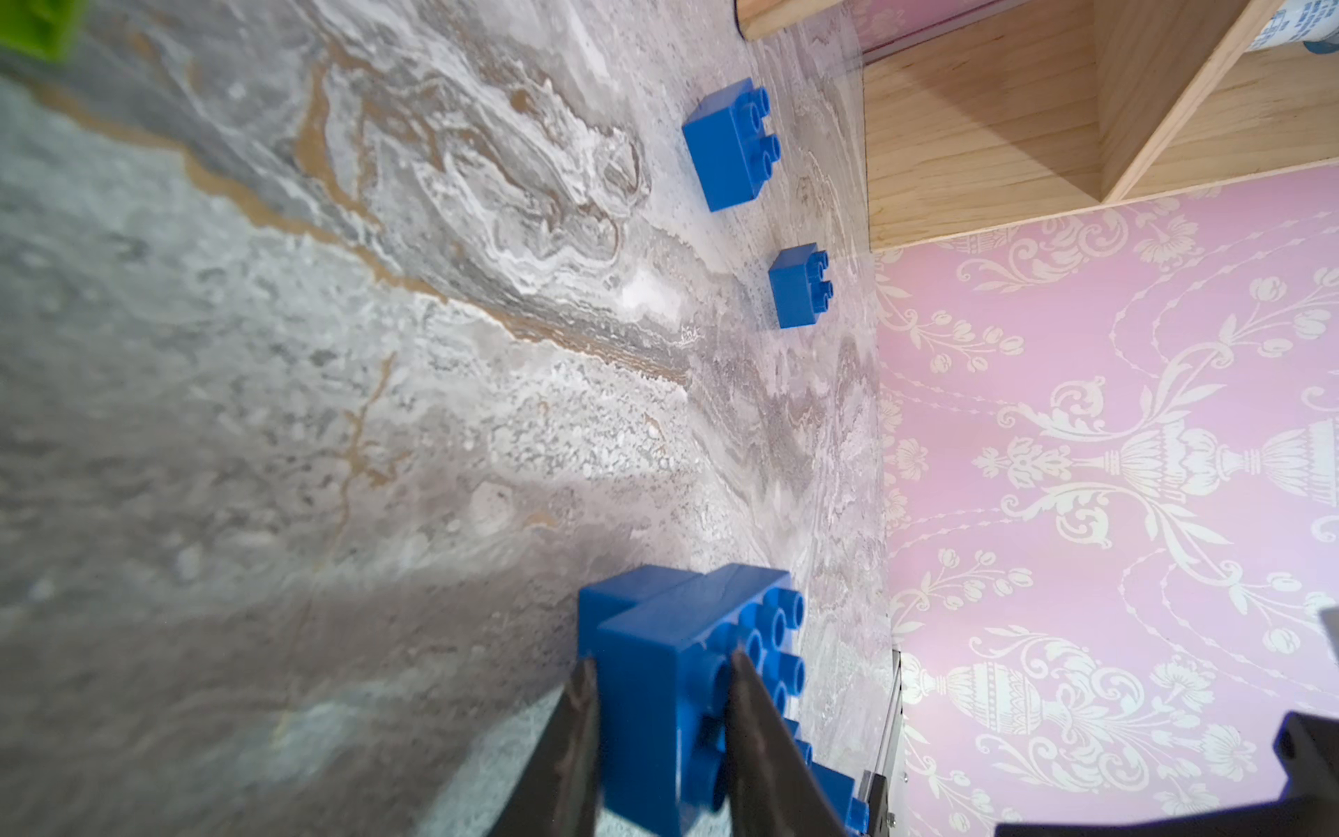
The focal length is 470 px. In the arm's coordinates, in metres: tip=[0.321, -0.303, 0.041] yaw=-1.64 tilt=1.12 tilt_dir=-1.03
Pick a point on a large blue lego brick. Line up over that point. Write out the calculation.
Large blue lego brick: at (674, 652)
Where the gripper would land: (558, 646)
Gap right in the image ≈ -0.012 m, ignoring height (the point only appears right of the landing spot because of the viewpoint)
Gap up in the image ≈ 0.010 m
Image right, in the arm's axes = (cos(yaw), sin(yaw)) = (cos(-1.64), sin(-1.64)) = (-0.069, -0.998)
Image up, in the arm's axes = (-sin(yaw), cos(yaw)) = (0.998, -0.069)
Move = gap right × image right + gap up × image up = -0.012 × (-0.069, -0.998) + 0.010 × (0.998, -0.069) = (0.011, 0.011) m
Goal = tip + move = (0.321, -0.303) + (0.011, 0.011) = (0.332, -0.292) m
Distance to move = √(0.011² + 0.011²) = 0.016 m
Lined up before the move (within 0.02 m)? 0.016 < 0.02, so yes
